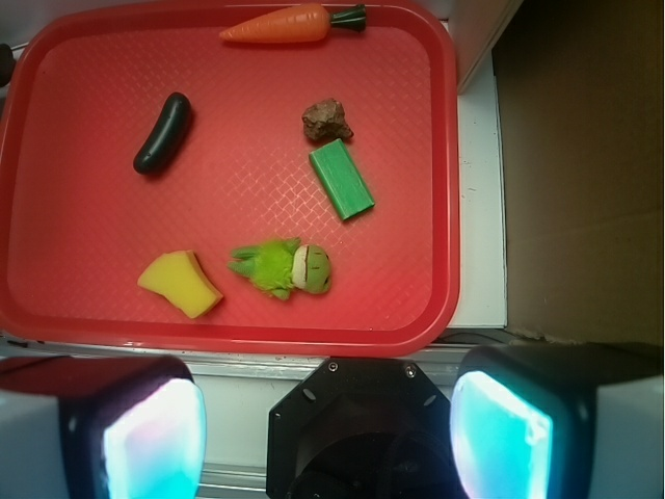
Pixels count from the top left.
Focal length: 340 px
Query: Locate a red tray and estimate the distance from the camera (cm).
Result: column 442, row 209, 27.6cm
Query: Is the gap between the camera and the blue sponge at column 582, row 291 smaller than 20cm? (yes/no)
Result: blue sponge not found
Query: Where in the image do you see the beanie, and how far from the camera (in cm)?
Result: not in the image
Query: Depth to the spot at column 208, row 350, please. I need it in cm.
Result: 27.5cm
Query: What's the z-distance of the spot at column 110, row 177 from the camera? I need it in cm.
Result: 29.6cm
